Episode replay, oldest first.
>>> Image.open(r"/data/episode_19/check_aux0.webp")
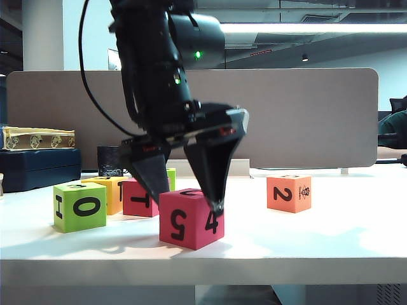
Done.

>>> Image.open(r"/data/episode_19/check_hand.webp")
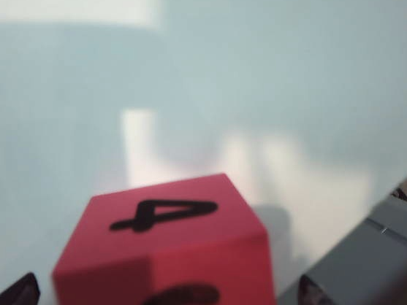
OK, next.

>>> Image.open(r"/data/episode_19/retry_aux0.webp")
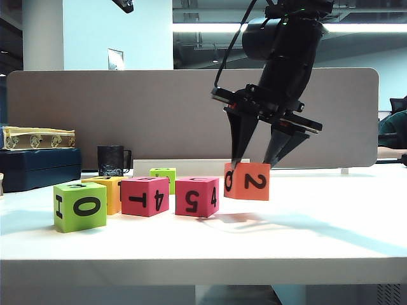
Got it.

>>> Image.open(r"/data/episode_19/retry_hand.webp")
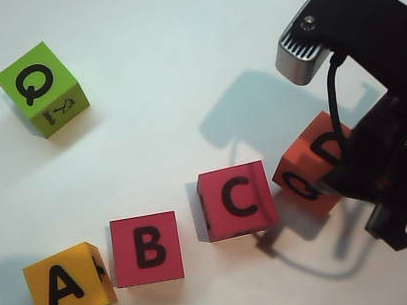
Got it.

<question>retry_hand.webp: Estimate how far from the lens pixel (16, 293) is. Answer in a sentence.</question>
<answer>The camera is 36.7 centimetres from pixel (16, 293).</answer>
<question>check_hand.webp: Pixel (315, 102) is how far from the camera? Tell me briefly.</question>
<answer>Estimated at 12.7 centimetres.</answer>
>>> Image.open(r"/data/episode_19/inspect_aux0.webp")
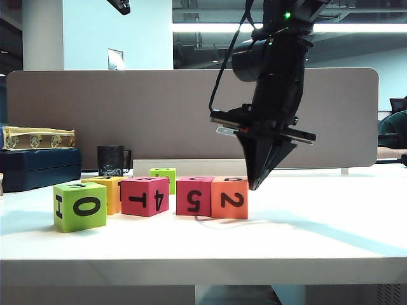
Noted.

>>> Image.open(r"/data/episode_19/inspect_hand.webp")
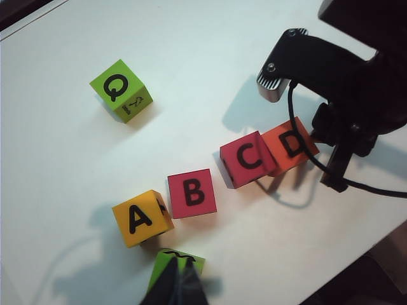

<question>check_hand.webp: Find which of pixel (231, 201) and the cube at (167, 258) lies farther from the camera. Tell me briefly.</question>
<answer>Farther: pixel (231, 201)</answer>
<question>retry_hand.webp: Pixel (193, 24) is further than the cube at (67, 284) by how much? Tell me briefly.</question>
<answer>Just about 12.2 centimetres.</answer>
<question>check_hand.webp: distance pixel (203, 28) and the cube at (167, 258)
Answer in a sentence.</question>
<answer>It's about 7.9 centimetres.</answer>
